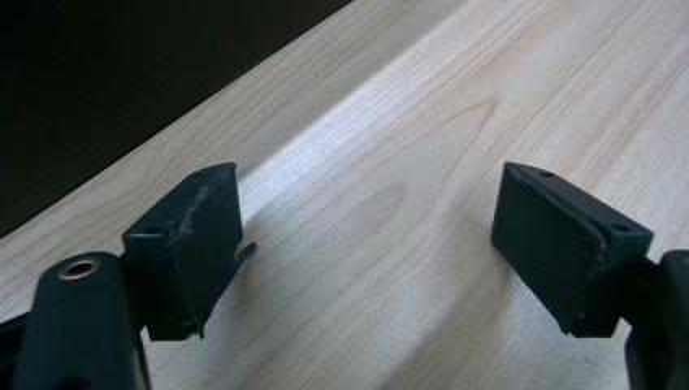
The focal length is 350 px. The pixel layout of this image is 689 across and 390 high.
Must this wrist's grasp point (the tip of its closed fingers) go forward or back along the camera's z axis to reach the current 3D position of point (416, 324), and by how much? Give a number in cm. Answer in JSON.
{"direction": "back", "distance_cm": 1.8}

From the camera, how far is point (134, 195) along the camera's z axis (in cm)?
10.8

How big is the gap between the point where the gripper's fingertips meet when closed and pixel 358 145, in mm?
20

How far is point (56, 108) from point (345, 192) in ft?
0.26

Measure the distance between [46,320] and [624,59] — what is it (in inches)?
7.35

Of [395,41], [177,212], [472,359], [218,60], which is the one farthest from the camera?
[395,41]

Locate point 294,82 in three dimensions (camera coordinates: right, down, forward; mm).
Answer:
(-18, -41, 127)

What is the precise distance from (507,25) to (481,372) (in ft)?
0.42

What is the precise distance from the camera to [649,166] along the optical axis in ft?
0.38

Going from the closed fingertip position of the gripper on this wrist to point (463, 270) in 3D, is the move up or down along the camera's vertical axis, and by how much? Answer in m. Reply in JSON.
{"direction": "down", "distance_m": 0.019}

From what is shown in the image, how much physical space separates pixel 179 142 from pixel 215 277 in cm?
5.8

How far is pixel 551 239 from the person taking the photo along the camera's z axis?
0.244 ft

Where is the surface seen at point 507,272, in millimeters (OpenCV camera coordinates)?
(46, 22, 100)

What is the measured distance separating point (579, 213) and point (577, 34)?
0.356 feet

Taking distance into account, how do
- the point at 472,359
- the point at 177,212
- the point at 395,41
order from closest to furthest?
the point at 177,212 → the point at 472,359 → the point at 395,41

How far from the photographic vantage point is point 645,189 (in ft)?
0.37

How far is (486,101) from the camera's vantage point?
4.93 inches

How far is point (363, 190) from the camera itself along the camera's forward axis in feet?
0.36

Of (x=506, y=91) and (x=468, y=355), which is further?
(x=506, y=91)

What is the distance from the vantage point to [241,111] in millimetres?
122

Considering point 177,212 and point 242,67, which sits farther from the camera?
point 242,67

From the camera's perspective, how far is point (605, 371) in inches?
3.54

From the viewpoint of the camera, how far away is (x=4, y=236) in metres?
0.10

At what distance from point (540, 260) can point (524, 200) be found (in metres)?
0.01

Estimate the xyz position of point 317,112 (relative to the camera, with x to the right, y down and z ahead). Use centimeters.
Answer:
(-0.9, -2.8, 12.2)

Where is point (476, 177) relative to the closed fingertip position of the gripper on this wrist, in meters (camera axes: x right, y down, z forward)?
(0.032, -0.007, 0.001)
